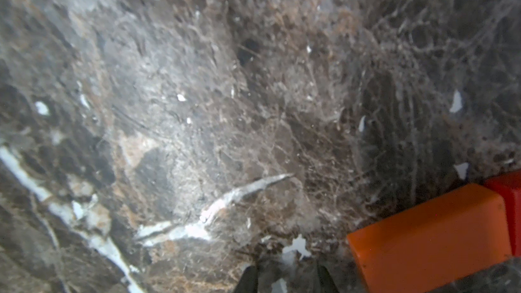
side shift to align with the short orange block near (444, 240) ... right: 6.5 cm
